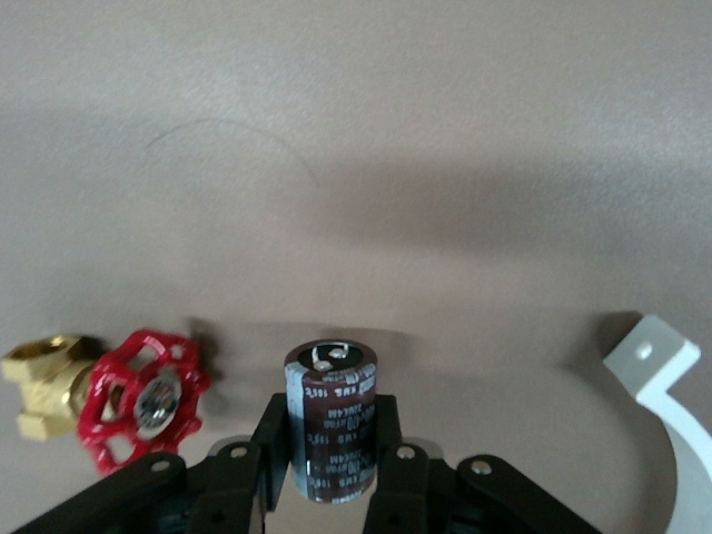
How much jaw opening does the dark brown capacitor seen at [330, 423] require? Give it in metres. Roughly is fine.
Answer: 0.03 m, roughly.
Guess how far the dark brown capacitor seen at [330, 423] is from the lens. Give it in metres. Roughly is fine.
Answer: 0.13 m from the camera.
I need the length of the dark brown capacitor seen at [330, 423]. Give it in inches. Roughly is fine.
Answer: Looks like 2 in.
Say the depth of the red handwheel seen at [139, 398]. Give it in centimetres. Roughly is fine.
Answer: Depth: 14 cm.
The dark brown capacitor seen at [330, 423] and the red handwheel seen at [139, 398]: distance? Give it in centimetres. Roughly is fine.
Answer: Straight line: 7 cm.
